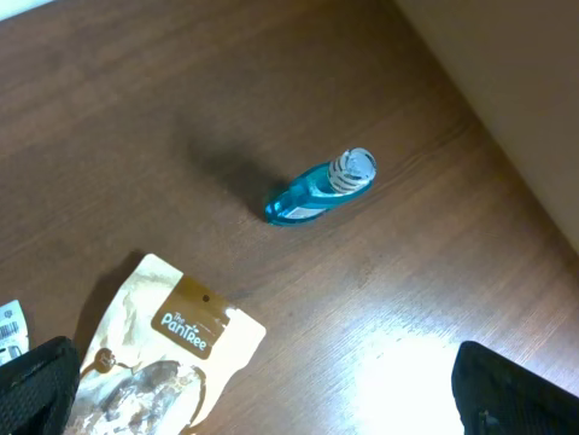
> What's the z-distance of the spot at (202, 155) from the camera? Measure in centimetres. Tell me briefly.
In this image, the depth of the spot at (202, 155) is roughly 46.4 cm.
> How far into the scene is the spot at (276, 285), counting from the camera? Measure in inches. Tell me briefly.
The camera is separated from the spot at (276, 285) by 18.0 in.
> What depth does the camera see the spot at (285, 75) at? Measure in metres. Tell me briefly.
The spot at (285, 75) is at a depth of 0.520 m.
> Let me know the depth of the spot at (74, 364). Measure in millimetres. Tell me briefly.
In this image, the depth of the spot at (74, 364) is roughly 91 mm.
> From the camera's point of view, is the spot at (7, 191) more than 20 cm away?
yep
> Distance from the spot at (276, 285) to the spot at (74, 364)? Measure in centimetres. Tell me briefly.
A string stretched from the spot at (74, 364) to the spot at (276, 285) would measure 37.2 cm.
